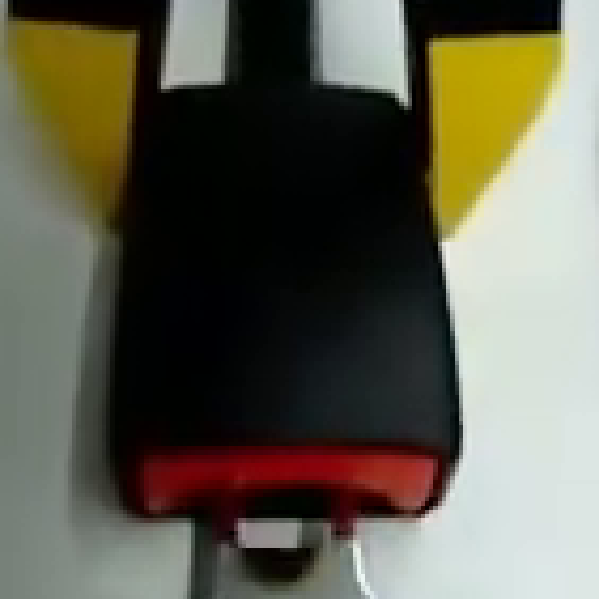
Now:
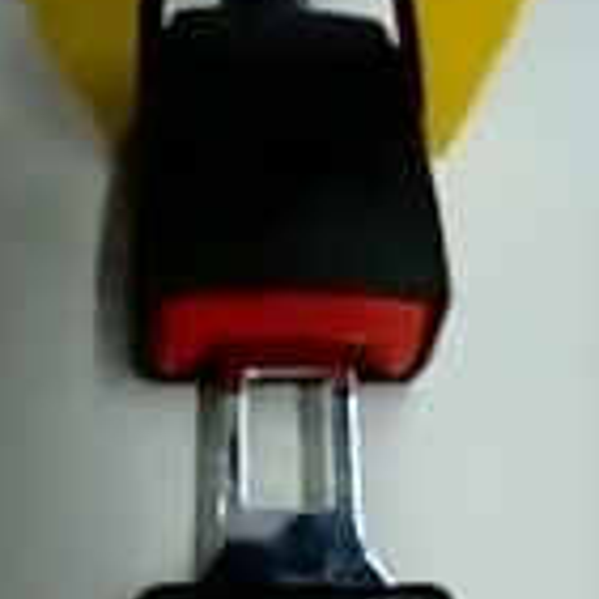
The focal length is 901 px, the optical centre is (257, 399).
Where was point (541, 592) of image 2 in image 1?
out of view
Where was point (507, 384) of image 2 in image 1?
out of view
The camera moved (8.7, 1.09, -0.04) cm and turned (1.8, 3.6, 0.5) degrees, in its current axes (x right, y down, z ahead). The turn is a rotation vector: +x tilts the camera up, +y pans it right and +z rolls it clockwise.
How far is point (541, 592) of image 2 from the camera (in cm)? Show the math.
In image 1: out of view, so can't triangulate
Depth ~ 14.7 cm
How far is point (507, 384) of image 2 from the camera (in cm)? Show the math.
In image 1: out of view, so can't triangulate
Depth ~ 16.3 cm
